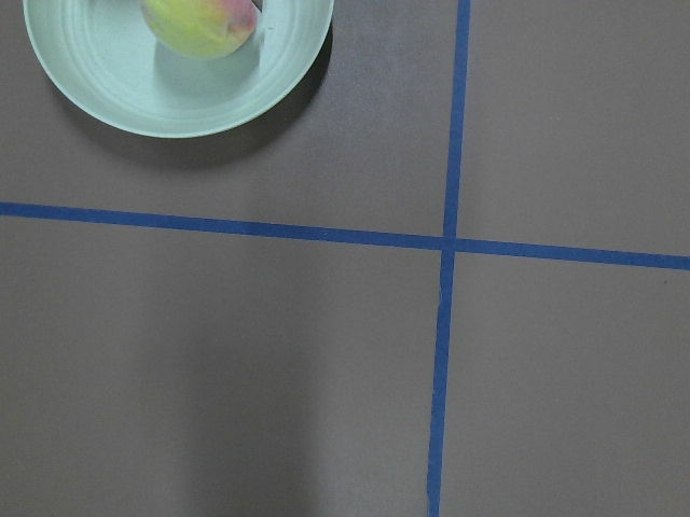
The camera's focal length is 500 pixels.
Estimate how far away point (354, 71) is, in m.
0.389
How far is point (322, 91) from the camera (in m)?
0.388
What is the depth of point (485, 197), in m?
0.382
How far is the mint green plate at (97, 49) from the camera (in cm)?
35.7
